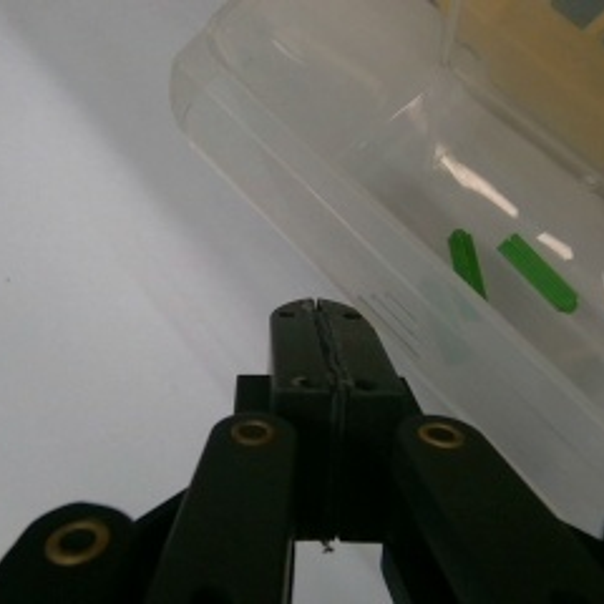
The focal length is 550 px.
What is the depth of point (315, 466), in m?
0.081
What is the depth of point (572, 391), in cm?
15.2
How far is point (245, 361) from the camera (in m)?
0.182
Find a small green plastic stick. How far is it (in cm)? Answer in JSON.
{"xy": [534, 270], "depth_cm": 16.9}
